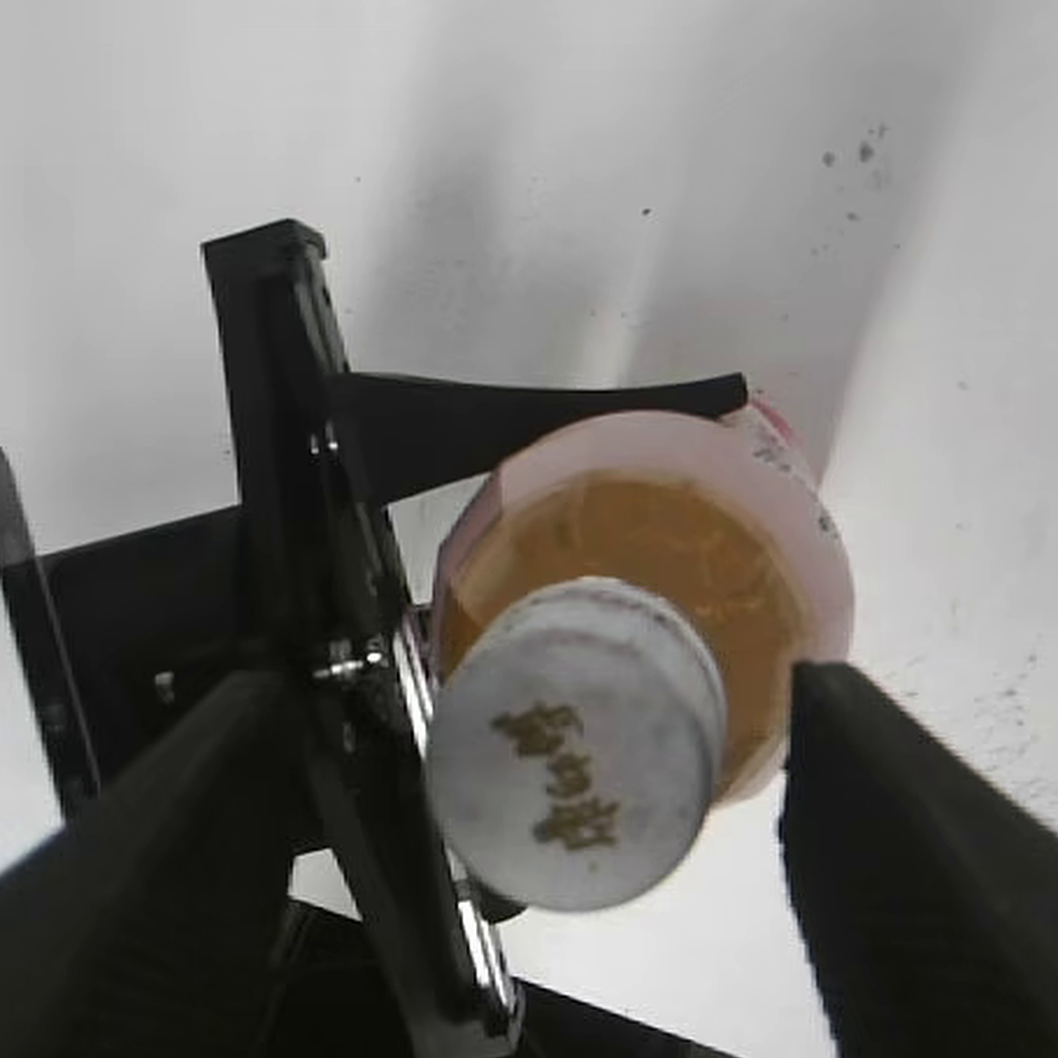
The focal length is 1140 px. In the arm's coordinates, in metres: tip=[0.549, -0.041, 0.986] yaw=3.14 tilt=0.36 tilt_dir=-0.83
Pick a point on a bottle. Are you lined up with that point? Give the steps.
Bottle: pixel (631, 547)
Going straight down, the gripper lands at: (541, 754)
Error right in the picture ≈ 0.005 m
Error up in the picture ≈ 0.018 m
Picture right, in the arm's axes = (cos(yaw), sin(yaw)) = (cos(3.14), sin(3.14)) = (-1.000, 0.002)
Picture up, in the arm's axes = (-sin(yaw), cos(yaw)) = (-0.002, -1.000)
Move = error right × picture right + error up × picture up = 0.005 × (-1.000, 0.002) + 0.018 × (-0.002, -1.000) = (-0.005, -0.018) m
Target = tip + move = (0.549, -0.041) + (-0.005, -0.018) = (0.544, -0.059) m
Distance to move = √((-0.005)² + (-0.018)²) = 0.019 m
Lined up (within 0.02 m)? 0.019 < 0.02, so yes
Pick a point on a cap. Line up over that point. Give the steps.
Cap: pixel (580, 721)
Going straight down, the gripper lands at: (541, 754)
Error right in the picture ≈ 0.007 m
Error up in the picture ≈ 0.009 m
Picture right, in the arm's axes = (cos(yaw), sin(yaw)) = (cos(3.14), sin(3.14)) = (-1.000, 0.002)
Picture up, in the arm's axes = (-sin(yaw), cos(yaw)) = (-0.002, -1.000)
Move = error right × picture right + error up × picture up = 0.007 × (-1.000, 0.002) + 0.009 × (-0.002, -1.000) = (-0.007, -0.009) m
Target = tip + move = (0.549, -0.041) + (-0.007, -0.009) = (0.542, -0.050) m
Distance to move = √((-0.007)² + (-0.009)²) = 0.011 m
Lined up to begin with (within 0.02 m)? 0.011 < 0.02, so yes
